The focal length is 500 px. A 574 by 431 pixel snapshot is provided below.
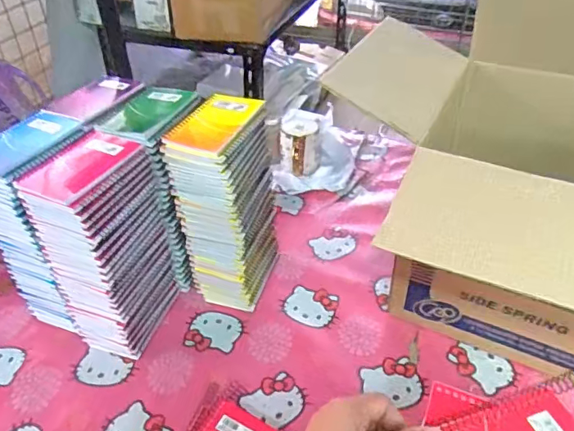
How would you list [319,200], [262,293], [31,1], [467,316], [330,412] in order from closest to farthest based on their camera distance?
[330,412], [467,316], [262,293], [319,200], [31,1]

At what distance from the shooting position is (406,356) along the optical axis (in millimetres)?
699

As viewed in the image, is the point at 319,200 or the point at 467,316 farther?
the point at 319,200

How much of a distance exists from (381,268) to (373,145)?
367 mm

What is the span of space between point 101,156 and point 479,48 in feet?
1.816

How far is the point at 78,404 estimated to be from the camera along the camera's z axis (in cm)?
64.8

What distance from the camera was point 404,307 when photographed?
72.1 centimetres

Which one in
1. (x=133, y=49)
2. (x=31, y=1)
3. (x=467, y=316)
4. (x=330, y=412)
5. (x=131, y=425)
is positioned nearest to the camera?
(x=330, y=412)

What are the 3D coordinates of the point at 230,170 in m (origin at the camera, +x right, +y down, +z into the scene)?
(-0.070, -0.055, 0.616)

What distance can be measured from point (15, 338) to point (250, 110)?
48.2 centimetres

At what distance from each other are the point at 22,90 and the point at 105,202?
0.709m

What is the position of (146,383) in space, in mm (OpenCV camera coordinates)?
(-188, 225, 669)

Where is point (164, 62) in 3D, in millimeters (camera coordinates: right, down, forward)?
(-411, -514, 1671)

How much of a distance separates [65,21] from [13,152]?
79.5cm

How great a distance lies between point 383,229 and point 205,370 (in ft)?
1.066

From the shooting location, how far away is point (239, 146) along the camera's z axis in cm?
62.4

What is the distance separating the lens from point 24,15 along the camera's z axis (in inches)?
45.73

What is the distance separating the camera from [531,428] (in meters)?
0.381

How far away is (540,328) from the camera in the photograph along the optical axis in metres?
0.640

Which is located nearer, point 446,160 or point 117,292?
point 446,160

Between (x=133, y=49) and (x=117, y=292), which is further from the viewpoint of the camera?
(x=133, y=49)

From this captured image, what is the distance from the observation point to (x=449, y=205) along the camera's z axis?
53.6 centimetres

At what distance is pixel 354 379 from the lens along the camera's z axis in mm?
676
